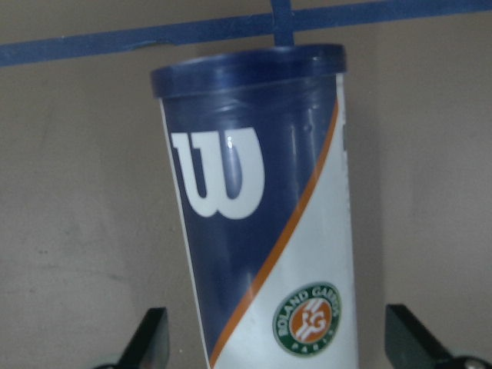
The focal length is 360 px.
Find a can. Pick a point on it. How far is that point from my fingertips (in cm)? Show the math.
Where the fingertips would meet: at (274, 314), depth ≈ 16.0 cm
Can: at (255, 118), depth ≈ 11.5 cm
Forward = object depth - fingertip depth = 11.5 - 16.0 = -4.5 cm
Right of the fingertips ≈ -0.9 cm
Down from the fingertips ≈ -7.9 cm
Total distance = √(forward² + right² + down²) = √((-4.5)² + (-0.9)² + (-7.9)²) = 9.1 cm
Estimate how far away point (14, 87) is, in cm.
17.6
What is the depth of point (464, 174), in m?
0.20
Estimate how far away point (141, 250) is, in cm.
20.1
